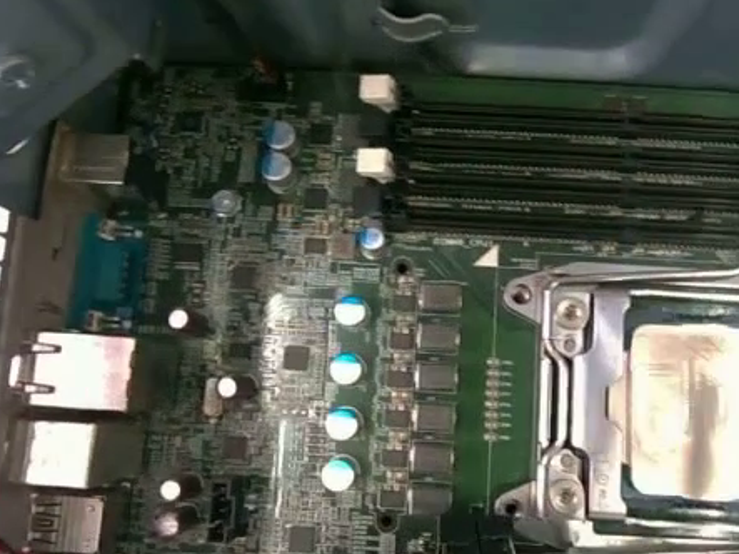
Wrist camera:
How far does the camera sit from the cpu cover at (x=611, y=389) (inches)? It's 6.4 in away.
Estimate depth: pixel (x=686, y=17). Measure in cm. That's 15.5 cm.
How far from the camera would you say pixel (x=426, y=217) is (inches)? Pixel (x=426, y=217) sits about 7.1 in away.
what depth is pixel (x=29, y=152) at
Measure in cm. It's roughly 15.7 cm from the lens.
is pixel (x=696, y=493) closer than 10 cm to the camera no
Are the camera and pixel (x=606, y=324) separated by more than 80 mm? yes
